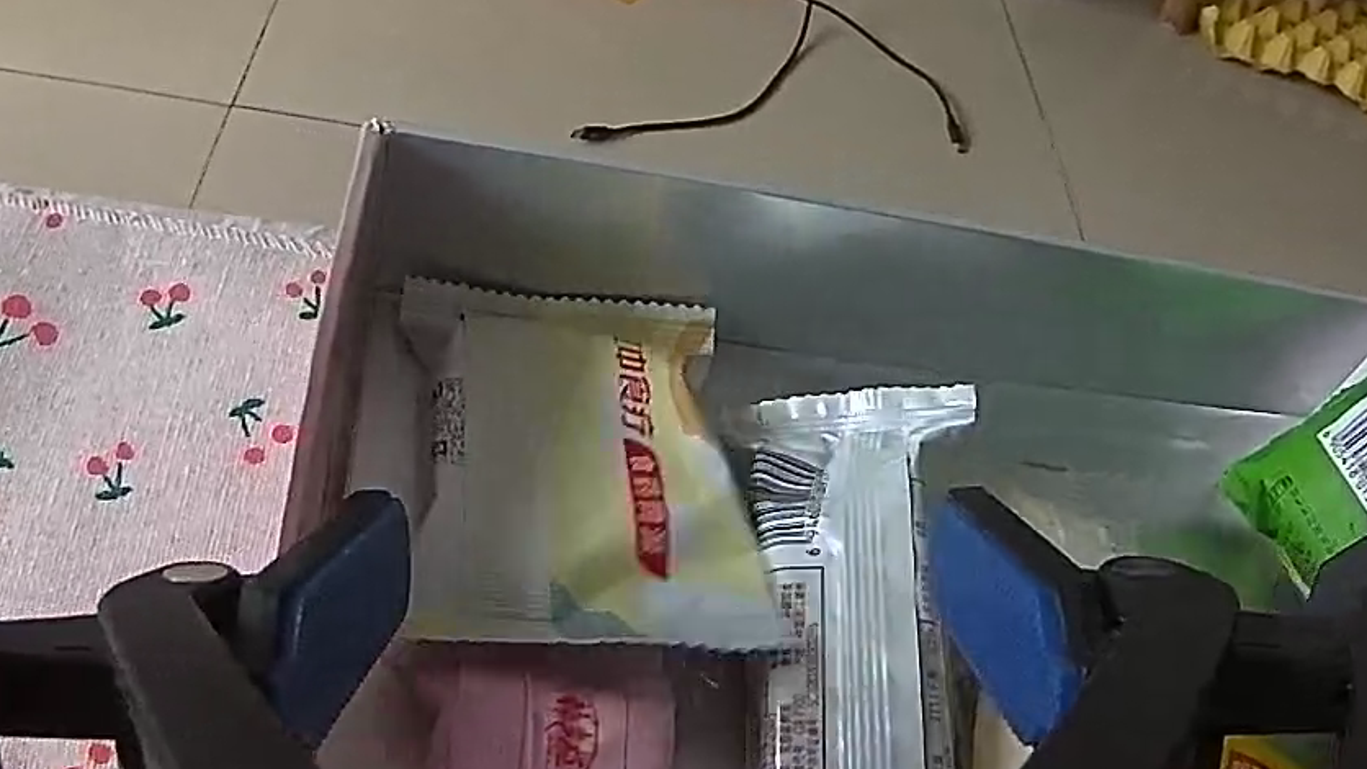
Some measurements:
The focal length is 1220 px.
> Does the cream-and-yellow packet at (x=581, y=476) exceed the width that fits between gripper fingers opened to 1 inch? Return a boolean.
True
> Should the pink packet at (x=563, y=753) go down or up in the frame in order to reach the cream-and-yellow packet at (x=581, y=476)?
up
